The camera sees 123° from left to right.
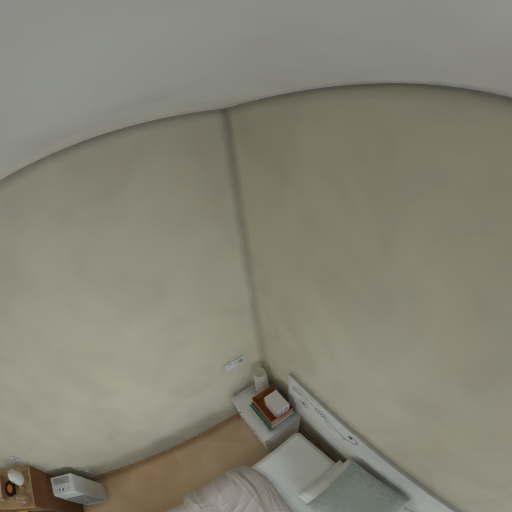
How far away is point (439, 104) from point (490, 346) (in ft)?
1.848

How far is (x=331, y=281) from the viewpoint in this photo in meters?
0.816

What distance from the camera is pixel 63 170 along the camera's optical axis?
0.658 metres

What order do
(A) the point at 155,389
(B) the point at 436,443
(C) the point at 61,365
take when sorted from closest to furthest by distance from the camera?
(B) the point at 436,443 → (C) the point at 61,365 → (A) the point at 155,389

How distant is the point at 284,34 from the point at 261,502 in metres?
2.011

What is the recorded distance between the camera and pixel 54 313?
0.807 metres

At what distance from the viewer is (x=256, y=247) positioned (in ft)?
3.941

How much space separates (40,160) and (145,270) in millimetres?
680

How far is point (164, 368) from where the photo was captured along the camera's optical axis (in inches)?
51.43

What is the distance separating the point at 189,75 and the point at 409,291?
0.684m

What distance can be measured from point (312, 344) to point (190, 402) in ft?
3.832

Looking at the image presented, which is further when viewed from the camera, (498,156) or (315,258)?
(315,258)

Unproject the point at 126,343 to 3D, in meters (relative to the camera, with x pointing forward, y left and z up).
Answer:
(1.093, 0.694, -0.469)

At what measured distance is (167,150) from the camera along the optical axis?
878 mm

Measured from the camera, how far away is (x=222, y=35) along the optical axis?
0.151 meters

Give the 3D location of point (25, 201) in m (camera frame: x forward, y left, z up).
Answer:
(0.597, 0.887, 0.210)

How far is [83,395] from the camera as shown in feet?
3.328

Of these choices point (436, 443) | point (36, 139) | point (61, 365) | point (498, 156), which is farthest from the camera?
point (61, 365)

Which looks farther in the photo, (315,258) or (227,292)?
(227,292)

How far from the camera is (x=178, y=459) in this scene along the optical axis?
65.02 inches

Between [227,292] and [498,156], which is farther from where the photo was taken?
[227,292]

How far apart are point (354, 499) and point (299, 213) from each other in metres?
1.597

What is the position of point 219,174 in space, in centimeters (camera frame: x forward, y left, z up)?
(105.8, 17.0, 37.9)
